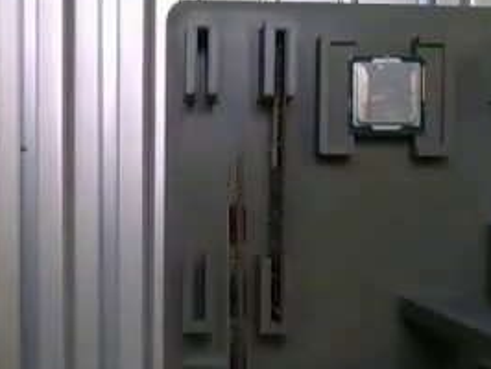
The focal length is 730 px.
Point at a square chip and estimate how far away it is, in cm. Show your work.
Position in the image: (386, 83)
Opposite edges: (386, 58), (386, 133)
Size in pixels = 133 - 58 = 75 px
Physical size ≈ 3.5 cm
Distance = focal length * physical size / size in pixels = 730 * 3.5 / 75 = 34.1 cm
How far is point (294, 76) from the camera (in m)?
0.328
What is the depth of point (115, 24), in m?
0.357
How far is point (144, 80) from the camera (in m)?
0.358
